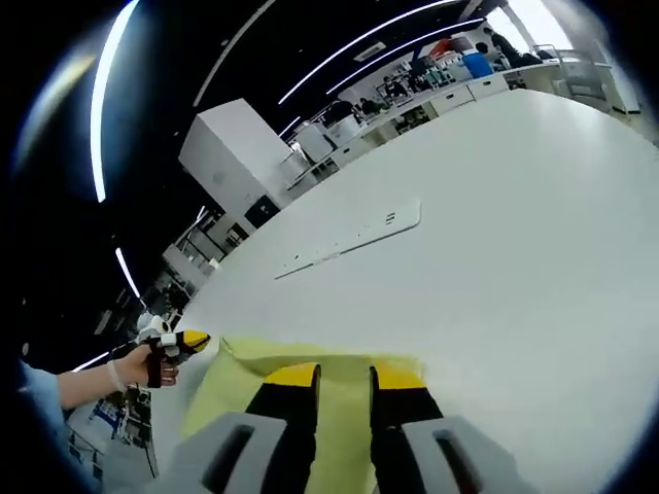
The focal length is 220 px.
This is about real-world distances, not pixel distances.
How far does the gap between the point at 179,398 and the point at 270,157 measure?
9.695ft

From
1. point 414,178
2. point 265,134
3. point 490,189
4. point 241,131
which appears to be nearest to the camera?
point 490,189

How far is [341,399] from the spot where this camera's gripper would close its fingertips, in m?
0.047

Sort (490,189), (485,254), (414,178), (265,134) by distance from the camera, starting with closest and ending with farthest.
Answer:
(485,254)
(490,189)
(414,178)
(265,134)

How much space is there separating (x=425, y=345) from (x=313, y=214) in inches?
20.01

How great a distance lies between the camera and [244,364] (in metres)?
0.243

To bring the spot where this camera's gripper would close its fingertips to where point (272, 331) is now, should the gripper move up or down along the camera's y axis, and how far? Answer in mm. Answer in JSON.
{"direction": "down", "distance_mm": 39}

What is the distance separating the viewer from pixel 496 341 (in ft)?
0.328

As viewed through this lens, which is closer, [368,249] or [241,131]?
[368,249]

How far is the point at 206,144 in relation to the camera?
2.156 metres

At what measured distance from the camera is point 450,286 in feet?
0.503

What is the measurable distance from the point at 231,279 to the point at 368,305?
2.352ft

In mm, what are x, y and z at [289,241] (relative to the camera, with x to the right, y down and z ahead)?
(-133, -58, 548)

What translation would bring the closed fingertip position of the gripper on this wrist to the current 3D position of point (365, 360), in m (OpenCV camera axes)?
(0.007, 0.018, 0.025)

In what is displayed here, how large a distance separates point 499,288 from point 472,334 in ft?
0.128

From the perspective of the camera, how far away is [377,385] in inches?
3.45

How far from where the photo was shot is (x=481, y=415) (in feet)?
0.249

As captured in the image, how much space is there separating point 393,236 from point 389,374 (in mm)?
188

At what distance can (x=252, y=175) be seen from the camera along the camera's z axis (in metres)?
2.369

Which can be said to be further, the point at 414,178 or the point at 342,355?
the point at 414,178

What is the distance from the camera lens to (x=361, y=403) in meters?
0.126

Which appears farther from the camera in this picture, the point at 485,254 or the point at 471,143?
the point at 471,143

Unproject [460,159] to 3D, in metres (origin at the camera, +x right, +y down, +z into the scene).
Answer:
(0.190, -0.167, 0.279)

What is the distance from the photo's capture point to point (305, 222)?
0.579 meters

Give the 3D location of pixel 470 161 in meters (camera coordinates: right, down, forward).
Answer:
(0.193, -0.155, 0.258)

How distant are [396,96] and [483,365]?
18.986 ft

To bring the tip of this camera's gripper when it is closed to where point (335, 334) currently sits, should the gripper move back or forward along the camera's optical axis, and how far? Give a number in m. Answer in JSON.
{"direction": "forward", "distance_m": 0.072}
